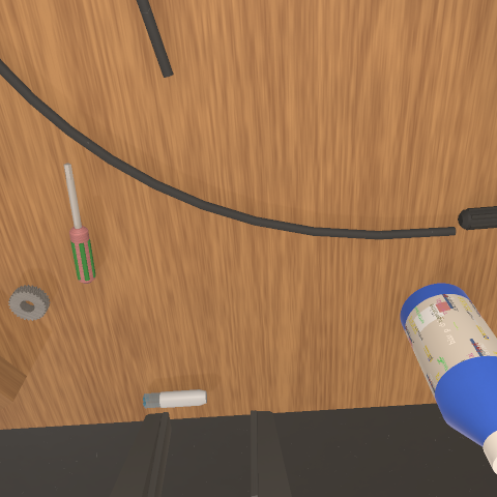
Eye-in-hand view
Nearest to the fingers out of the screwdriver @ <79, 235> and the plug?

the screwdriver

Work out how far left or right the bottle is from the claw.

14.9 centimetres right

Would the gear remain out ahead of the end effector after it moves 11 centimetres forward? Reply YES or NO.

YES

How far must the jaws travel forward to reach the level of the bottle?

approximately 13.7 centimetres

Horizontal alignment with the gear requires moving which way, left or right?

left

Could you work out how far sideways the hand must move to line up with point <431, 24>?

12.1 centimetres right

